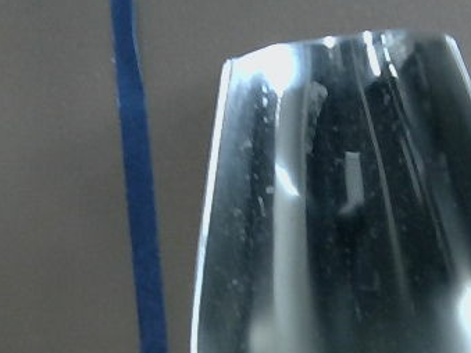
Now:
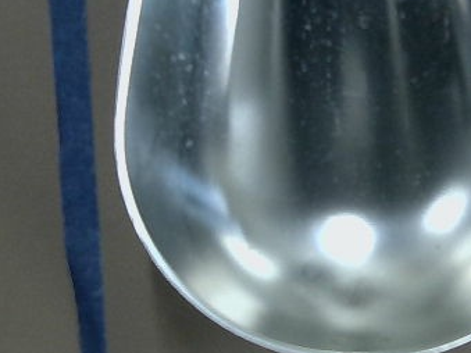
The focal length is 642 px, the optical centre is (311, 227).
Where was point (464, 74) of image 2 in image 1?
[455, 278]
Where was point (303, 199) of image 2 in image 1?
out of view
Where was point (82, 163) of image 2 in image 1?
[158, 351]
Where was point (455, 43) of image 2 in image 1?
[446, 254]
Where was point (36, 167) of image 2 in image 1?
out of view
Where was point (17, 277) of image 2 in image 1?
out of view
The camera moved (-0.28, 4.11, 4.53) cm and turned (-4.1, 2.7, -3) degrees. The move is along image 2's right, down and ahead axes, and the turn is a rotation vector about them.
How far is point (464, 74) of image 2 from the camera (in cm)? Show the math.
Match in image 1: (455, 278)
Lens distortion: small
Without the rotation = (455, 278) rotated by (4.1, -2.7, 3) degrees = (421, 238)
Parallax in y = 238 − 74 = 164 px
Pixels from centre = 238 − 227 = 11 px
Depth = (focal length × move down − pixels from centre × move ahead) ÷ parallax = (642 × 4.11 − 11 × 4.53) ÷ 164 = (2638.62 − 49.83) ÷ 164 = 2588.79 ÷ 164 = 15.8 cm
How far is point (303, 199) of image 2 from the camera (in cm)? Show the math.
Match in image 1: out of view, so can't triangulate
Estimated depth ≈ 15.4 cm
